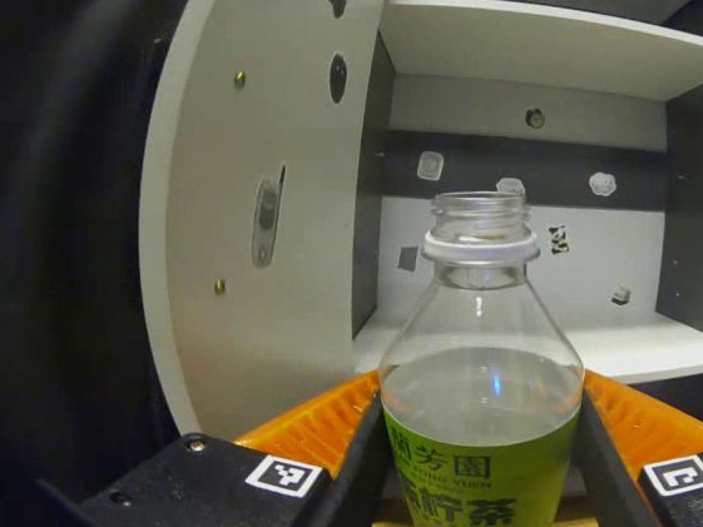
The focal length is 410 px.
how far behind the point at (179, 339), depth-wise, is the point at (430, 5) in centimetres? Return JSON. -> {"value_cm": 20.2}
Where in the image do you see a bottle, and how far from the camera (in centimetres)? Return JSON. -> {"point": [481, 389], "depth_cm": 9.8}
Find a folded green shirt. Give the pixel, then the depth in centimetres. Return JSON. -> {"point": null, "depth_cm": null}
Along the viewing direction, how far away is the cabinet located at (548, 45) in centimetres? Return JSON. -> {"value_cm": 38.4}
